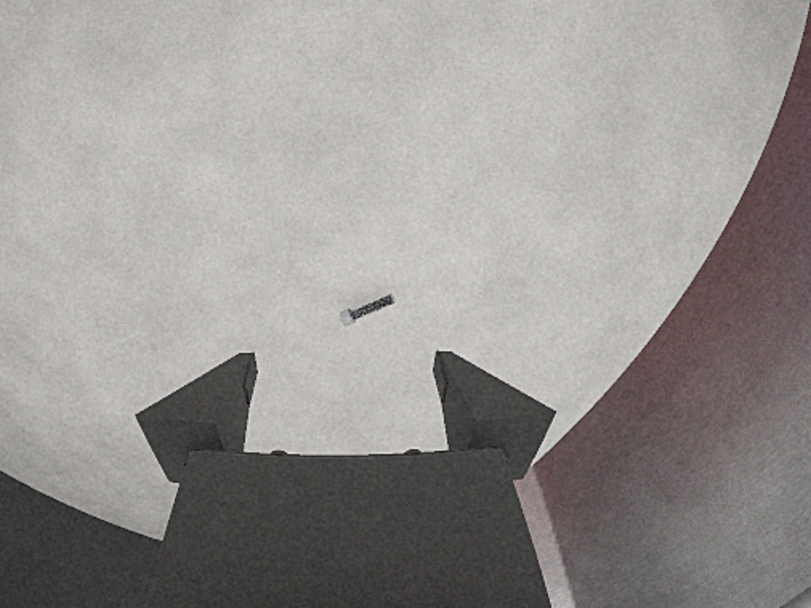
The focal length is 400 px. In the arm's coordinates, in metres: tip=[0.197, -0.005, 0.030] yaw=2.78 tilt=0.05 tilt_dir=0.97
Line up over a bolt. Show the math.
Bolt: at (364, 310)
Where the gripper would land: (346, 255)
Offset right in the image ~ 0.010 m
Offset up in the image ~ -0.032 m
Image right, in the arm's axes = (cos(yaw), sin(yaw)) = (cos(2.78), sin(2.78)) = (-0.935, 0.354)
Image up, in the arm's axes = (-sin(yaw), cos(yaw)) = (-0.354, -0.935)
Move = offset right * image right + offset up * image up = 0.010 * (-0.935, 0.354) + (-0.032) * (-0.354, -0.935) = (0.002, 0.033) m
Goal = tip + move = (0.197, -0.005) + (0.002, 0.033) = (0.199, 0.028) m
Length of the move = sqrt(0.002**2 + 0.033**2) = 0.033 m
Lined up already (within 0.02 m)? 0.033 >= 0.02, so no
